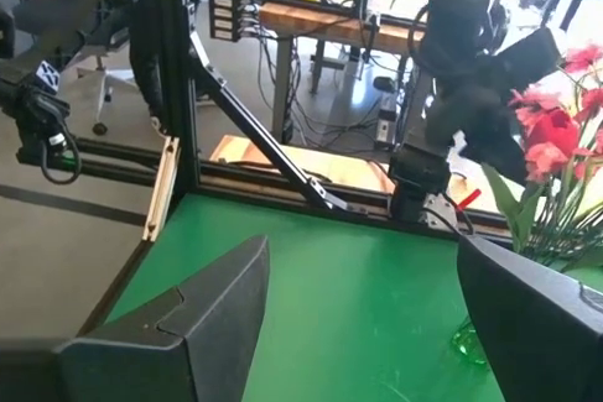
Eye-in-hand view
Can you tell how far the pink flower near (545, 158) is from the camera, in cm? 29.5 centimeters
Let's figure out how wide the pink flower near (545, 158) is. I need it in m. 0.028 meters
